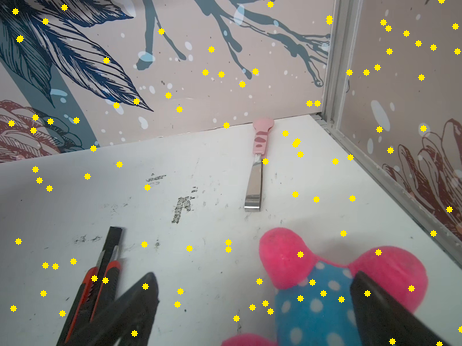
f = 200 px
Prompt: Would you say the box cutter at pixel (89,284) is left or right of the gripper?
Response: Left.

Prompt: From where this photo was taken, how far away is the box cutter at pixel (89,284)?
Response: Around 7.6 inches.

